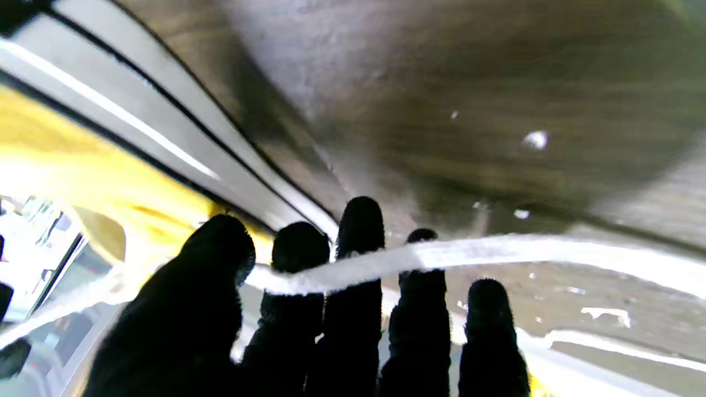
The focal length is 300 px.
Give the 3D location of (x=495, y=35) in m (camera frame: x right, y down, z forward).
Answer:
(0.025, -0.029, 0.048)

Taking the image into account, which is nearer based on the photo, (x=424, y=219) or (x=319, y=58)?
(x=319, y=58)

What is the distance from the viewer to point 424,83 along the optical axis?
0.208 feet

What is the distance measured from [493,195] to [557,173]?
0.02 m

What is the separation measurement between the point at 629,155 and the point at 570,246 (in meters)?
0.04

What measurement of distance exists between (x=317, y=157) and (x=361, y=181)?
0.02 meters

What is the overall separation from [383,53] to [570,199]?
6.1 cm

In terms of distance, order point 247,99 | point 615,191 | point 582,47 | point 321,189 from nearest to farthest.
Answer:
point 582,47, point 615,191, point 247,99, point 321,189

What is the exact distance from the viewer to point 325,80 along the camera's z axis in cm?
7.5

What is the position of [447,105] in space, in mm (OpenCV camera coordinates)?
(23, -24, 66)

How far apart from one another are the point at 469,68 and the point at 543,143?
0.081ft

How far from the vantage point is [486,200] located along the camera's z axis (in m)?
0.10

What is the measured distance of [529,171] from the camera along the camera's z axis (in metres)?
0.07

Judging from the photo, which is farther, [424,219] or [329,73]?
[424,219]

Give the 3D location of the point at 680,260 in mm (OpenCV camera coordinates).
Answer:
(91, 12, 79)

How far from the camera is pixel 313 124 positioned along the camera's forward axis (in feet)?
0.32

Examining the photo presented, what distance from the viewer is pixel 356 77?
7.0cm

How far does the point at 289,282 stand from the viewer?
0.09m

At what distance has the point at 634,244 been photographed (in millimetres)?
83

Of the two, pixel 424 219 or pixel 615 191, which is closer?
pixel 615 191

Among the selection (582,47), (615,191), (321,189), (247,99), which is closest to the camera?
(582,47)

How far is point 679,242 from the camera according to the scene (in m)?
0.07
